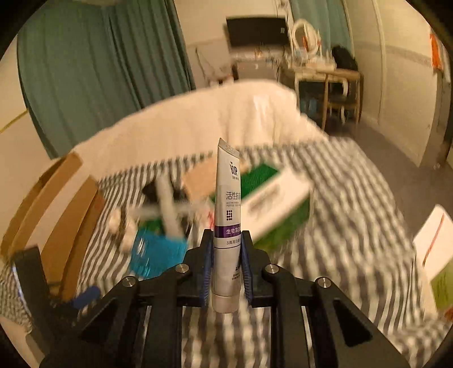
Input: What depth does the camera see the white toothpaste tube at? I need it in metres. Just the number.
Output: 0.100
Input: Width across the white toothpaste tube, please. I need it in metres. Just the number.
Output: 0.016
